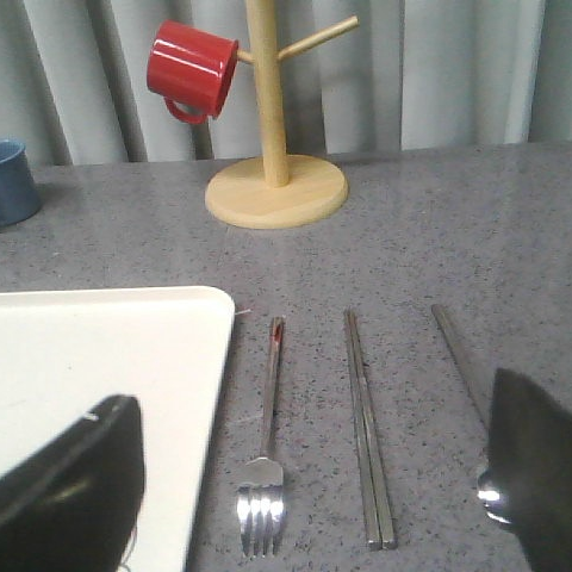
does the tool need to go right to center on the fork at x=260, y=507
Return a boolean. false
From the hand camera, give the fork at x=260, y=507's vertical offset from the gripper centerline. down by 15.9 centimeters
